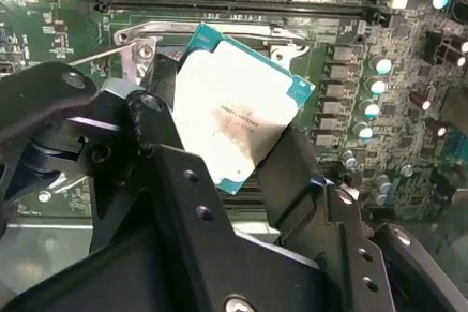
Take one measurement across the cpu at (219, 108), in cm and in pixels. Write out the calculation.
True span ≈ 4.1 cm
Endpoints: (176, 83), (275, 142)
Span in pixels = √((275 - 176)² + (142 - 83)²) = 115 px
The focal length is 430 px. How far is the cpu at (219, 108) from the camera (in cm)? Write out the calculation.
Depth = focal length × true span / span in pixels = 430 × 4.1 / 115 = 15.3 cm
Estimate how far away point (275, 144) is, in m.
0.15
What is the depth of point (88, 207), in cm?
27.4
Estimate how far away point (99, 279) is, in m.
0.07
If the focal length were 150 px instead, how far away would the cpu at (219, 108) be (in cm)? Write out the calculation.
Depth = focal length × true span / span in pixels = 150 × 4.1 / 115 = 5.3 cm
